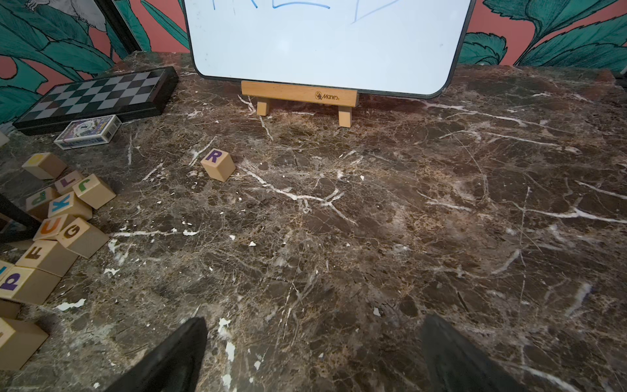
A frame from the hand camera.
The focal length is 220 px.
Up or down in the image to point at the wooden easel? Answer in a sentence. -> In image space, the end effector points at the wooden easel after moving up.
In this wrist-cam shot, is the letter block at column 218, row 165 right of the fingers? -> No
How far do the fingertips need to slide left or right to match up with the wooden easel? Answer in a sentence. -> The left/right gap between the gripper fingers and the wooden easel measures 38 mm right.
